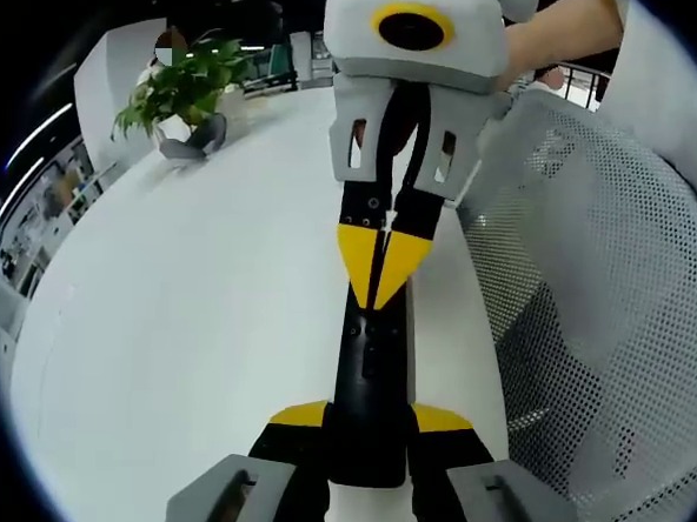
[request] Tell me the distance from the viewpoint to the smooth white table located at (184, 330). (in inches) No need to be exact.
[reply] The smooth white table located at (184, 330) sits about 6 in away.
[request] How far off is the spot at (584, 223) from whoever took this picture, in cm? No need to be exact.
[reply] Close to 11 cm.
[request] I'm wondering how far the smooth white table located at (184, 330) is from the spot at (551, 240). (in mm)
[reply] Best guess: 293 mm.
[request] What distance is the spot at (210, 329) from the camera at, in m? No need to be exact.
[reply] Roughly 0.16 m from the viewpoint.
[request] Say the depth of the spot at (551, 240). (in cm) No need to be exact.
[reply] It's roughly 14 cm from the lens.
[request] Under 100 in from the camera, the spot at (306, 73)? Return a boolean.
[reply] false
